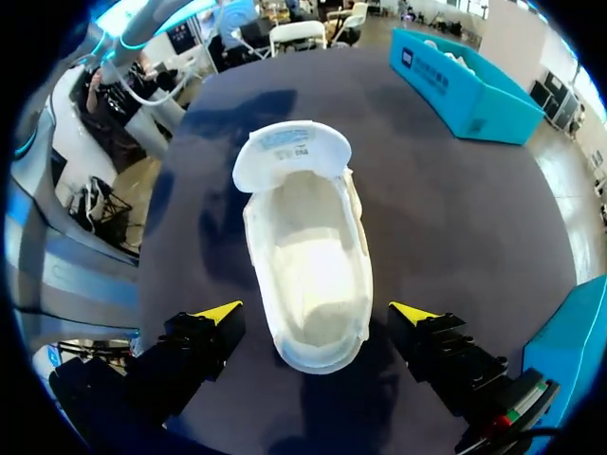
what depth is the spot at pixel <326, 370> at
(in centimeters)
Roughly 10.3 centimeters.

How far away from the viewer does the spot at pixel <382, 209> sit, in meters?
Roughly 0.252 meters.

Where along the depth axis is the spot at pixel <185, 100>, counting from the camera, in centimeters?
Roughly 195.0 centimeters.

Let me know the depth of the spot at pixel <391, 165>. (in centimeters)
Roughly 27.7 centimeters.

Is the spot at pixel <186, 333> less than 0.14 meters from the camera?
Yes.

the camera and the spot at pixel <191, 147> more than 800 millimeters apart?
No.

